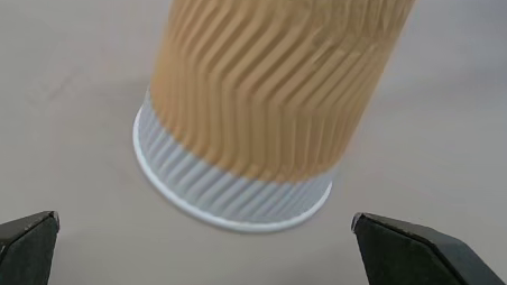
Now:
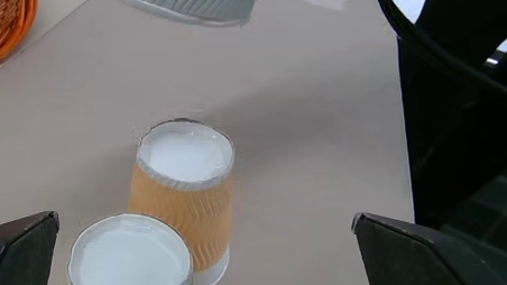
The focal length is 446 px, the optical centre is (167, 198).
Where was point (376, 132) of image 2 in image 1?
out of view
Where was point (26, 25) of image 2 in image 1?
out of view
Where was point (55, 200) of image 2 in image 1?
out of view
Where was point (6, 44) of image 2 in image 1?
out of view
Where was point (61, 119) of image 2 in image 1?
out of view
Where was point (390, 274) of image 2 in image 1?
on the gripper
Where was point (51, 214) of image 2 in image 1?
on the gripper
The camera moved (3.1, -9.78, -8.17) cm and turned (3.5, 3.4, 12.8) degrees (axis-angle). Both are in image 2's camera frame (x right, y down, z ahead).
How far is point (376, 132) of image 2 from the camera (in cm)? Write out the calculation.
In image 1: out of view, so can't triangulate
Depth by eye ≈ 39.2 cm
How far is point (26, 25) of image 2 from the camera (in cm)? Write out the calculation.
In image 1: out of view, so can't triangulate
Depth by eye ≈ 44.8 cm
